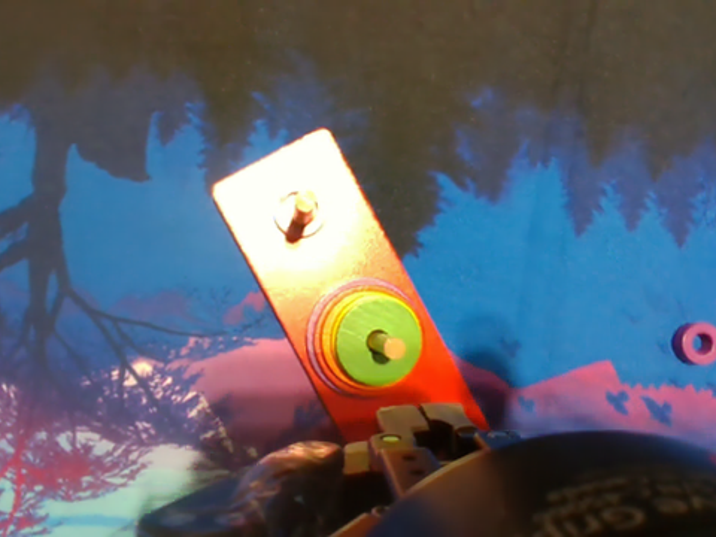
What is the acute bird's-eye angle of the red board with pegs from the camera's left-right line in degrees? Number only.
62

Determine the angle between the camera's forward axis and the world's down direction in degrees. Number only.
8

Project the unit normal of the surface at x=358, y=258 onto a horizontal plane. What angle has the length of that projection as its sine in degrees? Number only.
6

